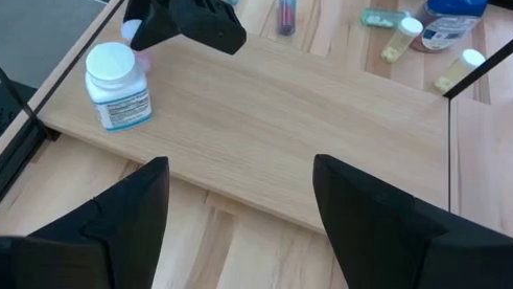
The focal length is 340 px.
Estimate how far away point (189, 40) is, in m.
0.398
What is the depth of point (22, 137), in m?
0.348
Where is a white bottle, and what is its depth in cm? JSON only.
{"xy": [117, 88], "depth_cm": 27.4}
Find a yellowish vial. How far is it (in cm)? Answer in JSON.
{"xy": [410, 26], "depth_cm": 41.7}
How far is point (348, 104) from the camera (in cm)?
36.7
